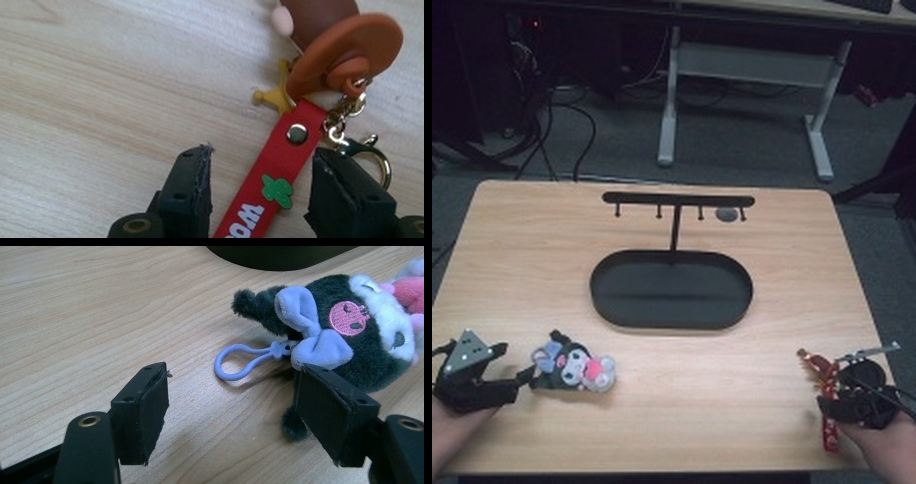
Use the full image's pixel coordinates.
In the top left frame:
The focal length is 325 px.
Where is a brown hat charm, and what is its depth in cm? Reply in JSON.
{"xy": [344, 43], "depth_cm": 10.1}
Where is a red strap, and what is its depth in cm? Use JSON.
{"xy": [269, 185], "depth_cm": 12.1}
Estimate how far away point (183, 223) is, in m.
0.073
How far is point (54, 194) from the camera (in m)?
0.128
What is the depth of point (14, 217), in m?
0.128
